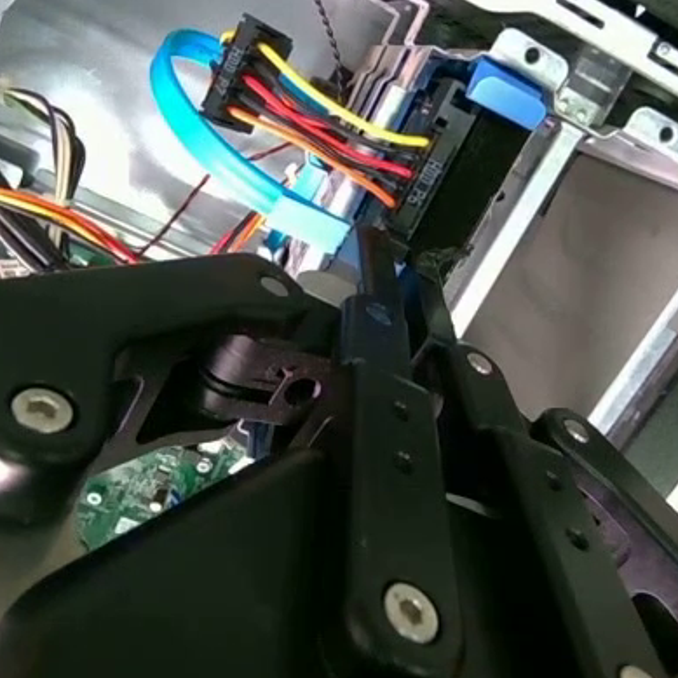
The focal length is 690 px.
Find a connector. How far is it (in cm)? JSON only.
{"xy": [243, 54], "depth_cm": 15.0}
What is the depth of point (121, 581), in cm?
6.2
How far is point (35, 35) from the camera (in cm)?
28.3
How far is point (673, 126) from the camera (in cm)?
15.2
